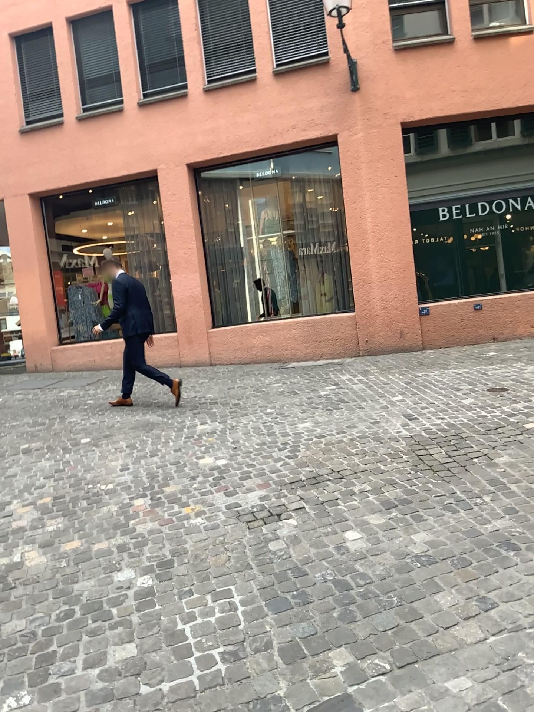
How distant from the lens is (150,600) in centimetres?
266

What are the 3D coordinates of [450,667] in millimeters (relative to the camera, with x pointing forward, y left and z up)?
(2061, -648, -1119)

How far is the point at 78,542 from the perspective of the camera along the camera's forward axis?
3336mm

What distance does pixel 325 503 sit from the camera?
3.51 m

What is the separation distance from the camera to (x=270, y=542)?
122 inches

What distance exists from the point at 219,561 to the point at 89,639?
0.74 metres

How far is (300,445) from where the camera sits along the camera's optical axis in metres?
4.66

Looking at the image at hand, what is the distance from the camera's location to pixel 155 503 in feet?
12.4

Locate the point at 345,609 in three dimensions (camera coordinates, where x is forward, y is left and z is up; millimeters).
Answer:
(2453, -330, -1088)

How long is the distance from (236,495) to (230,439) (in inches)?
46.8

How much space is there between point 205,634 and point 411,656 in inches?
31.9

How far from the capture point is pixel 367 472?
3.92 meters

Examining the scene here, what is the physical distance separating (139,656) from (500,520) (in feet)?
6.20

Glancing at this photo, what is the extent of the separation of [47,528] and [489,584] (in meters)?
2.52

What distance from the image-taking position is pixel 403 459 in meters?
4.10

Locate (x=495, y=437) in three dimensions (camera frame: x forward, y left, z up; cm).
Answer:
(436, -170, -66)

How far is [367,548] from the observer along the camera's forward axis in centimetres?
291
